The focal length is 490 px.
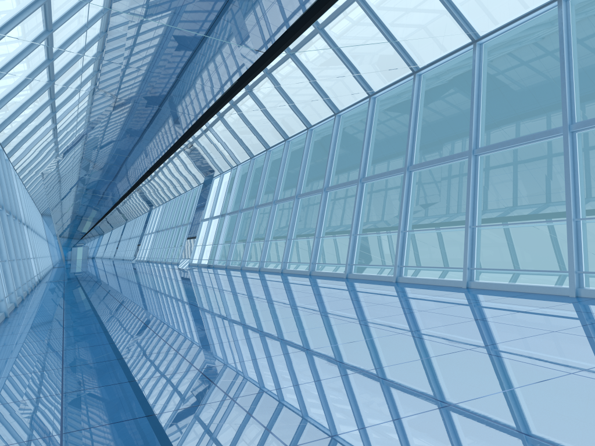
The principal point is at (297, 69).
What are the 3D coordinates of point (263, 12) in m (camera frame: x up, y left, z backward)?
(0.71, 0.42, -6.10)

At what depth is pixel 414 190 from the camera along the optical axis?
42833 millimetres

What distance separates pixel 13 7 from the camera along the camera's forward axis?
6726 millimetres

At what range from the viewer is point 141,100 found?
32.6 feet

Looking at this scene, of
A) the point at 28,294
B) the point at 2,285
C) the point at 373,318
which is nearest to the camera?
the point at 373,318

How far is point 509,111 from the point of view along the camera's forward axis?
170 ft

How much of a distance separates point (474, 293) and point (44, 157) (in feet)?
49.0

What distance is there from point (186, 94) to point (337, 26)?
12.6 feet

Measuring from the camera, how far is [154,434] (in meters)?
2.70

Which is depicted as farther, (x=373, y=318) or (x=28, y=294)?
(x=28, y=294)

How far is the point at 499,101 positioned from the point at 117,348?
5222cm

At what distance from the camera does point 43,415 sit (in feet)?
10.4

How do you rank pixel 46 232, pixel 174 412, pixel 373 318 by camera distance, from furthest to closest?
pixel 46 232
pixel 373 318
pixel 174 412

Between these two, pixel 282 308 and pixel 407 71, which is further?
pixel 407 71

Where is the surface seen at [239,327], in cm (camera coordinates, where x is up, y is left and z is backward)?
(-309, 70, -588)

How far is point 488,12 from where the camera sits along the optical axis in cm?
799

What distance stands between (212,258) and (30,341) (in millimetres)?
34478

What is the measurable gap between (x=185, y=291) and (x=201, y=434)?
9.26m

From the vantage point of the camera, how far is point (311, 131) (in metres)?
16.8

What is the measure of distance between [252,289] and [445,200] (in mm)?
37663

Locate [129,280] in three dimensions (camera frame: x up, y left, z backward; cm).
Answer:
(-709, 563, -1651)

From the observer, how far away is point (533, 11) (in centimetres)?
869

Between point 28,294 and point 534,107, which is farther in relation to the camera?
point 534,107
